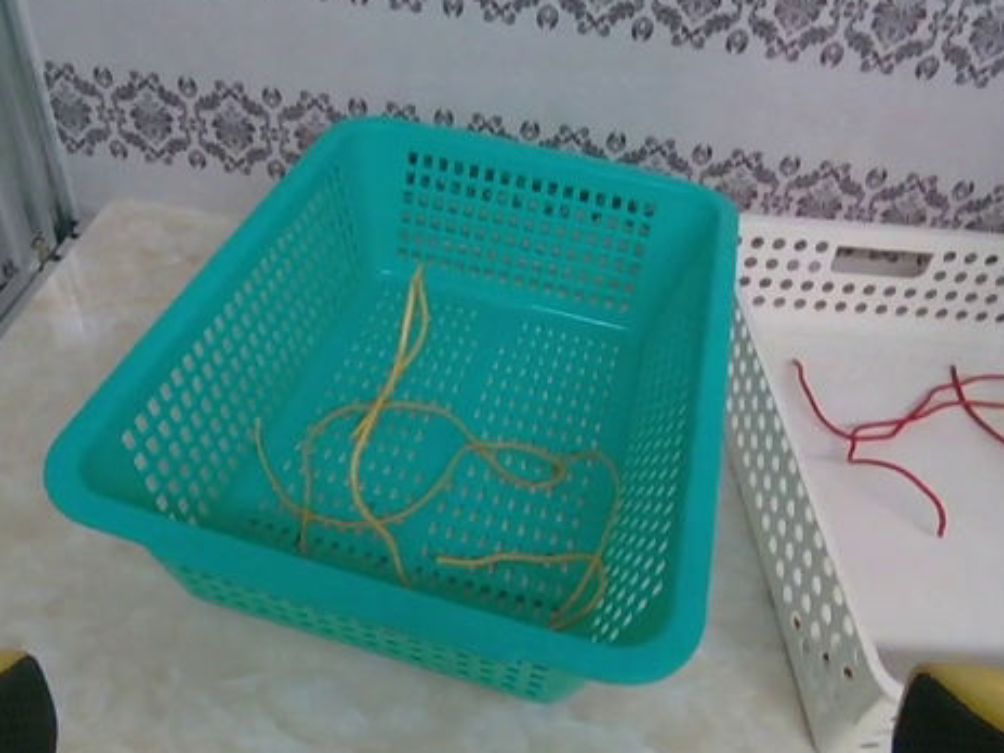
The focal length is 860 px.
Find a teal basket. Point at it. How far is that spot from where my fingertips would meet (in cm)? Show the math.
Where the fingertips would meet: at (473, 700), depth ≈ 9.4 cm
Teal basket: at (200, 405), depth ≈ 41.8 cm
Forward = object depth - fingertip depth = 41.8 - 9.4 = 32.4 cm
Right of the fingertips ≈ -13.1 cm
Down from the fingertips ≈ -2.7 cm
Distance = sqrt(forward^2 + right^2 + down^2) = sqrt(32.4^2 + (-13.1)^2 + (-2.7)^2) = 35.1 cm
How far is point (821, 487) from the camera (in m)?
0.495
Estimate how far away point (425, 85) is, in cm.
57.1
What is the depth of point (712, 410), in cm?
38.7
